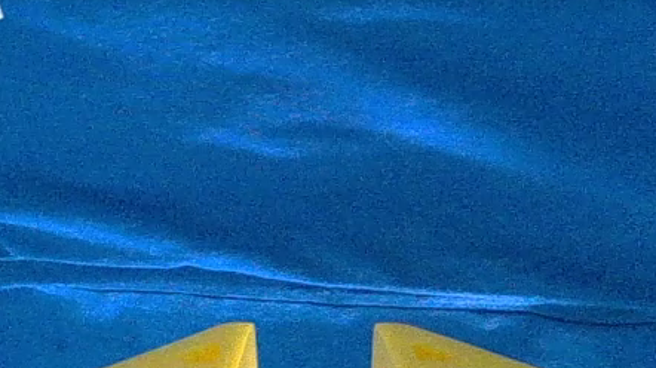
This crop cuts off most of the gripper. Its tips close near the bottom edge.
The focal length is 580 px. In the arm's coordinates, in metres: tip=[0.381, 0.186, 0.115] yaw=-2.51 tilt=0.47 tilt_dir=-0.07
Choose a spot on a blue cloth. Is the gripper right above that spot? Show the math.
Blue cloth: pixel (489, 128)
Spot straight below the gripper: (428, 193)
Offset right in the picture ≈ 0.018 m
Offset up in the picture ≈ 0.023 m
Picture right, in the arm's axes = (cos(yaw), sin(yaw)) = (cos(-2.51), sin(-2.51)) = (-0.807, -0.590)
Picture up, in the arm's axes = (-sin(yaw), cos(yaw)) = (0.590, -0.807)
Move = offset right × picture right + offset up × picture up = 0.018 × (-0.807, -0.590) + 0.023 × (0.590, -0.807) = (-0.001, -0.029) m
Goal = tip + move = (0.381, 0.186) + (-0.001, -0.029) = (0.380, 0.157) m
Length of the move = √((-0.001)² + (-0.029)²) = 0.029 m
Lined up (within 0.02 m)? 0.029 ≥ 0.02, so no
